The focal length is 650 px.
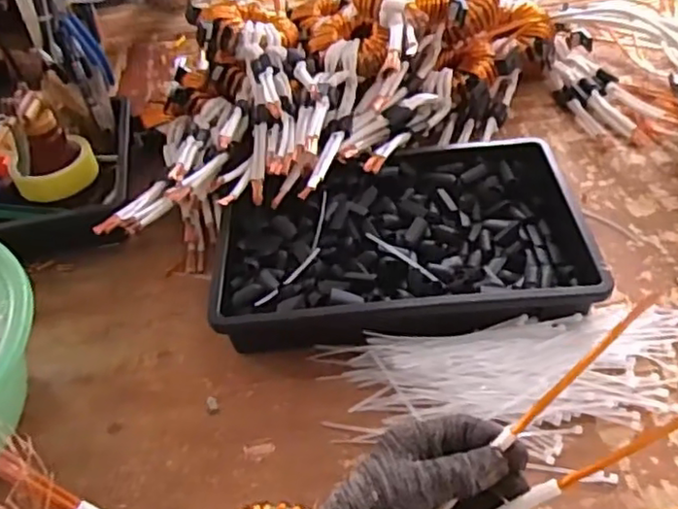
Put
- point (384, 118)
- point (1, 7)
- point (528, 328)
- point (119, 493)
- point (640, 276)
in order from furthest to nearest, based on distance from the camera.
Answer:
point (1, 7)
point (384, 118)
point (640, 276)
point (528, 328)
point (119, 493)

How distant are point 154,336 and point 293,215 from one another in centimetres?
18.9

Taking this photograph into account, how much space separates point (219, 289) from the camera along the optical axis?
2.047 ft

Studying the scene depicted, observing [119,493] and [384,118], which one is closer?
[119,493]

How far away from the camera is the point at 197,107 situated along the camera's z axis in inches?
32.68

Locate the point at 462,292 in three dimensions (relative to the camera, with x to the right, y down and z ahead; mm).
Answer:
(116, 36, 610)

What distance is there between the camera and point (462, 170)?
747 millimetres

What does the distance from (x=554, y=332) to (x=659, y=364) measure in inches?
3.94

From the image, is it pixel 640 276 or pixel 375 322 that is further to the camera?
pixel 640 276

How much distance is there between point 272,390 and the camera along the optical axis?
0.610m

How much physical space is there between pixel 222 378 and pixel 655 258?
47.0 cm

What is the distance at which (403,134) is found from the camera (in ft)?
2.543

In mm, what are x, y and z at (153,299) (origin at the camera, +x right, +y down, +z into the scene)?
(-199, 49, 712)

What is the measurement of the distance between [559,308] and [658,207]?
242 millimetres

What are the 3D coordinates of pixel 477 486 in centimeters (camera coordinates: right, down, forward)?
(8.0, 13.4, 37.7)

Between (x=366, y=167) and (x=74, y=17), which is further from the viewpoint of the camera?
(x=74, y=17)

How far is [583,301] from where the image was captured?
1.967 ft

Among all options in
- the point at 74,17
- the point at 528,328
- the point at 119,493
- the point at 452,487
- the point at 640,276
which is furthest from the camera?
the point at 74,17

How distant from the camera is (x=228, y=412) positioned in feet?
1.980

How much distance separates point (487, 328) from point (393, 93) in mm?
307

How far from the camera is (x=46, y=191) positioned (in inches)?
31.49

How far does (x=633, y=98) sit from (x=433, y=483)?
25.34 inches

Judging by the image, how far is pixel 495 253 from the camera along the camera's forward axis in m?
0.697
